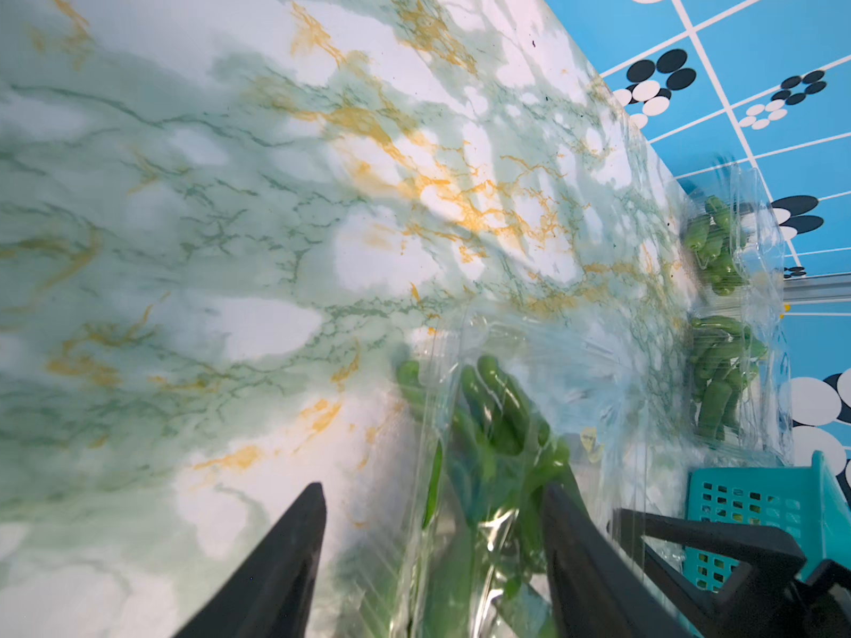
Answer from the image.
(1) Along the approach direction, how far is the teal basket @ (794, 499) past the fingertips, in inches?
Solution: 5.9
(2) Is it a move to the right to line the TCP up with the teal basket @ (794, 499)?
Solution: yes
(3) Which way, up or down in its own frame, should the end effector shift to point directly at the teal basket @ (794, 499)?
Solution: down
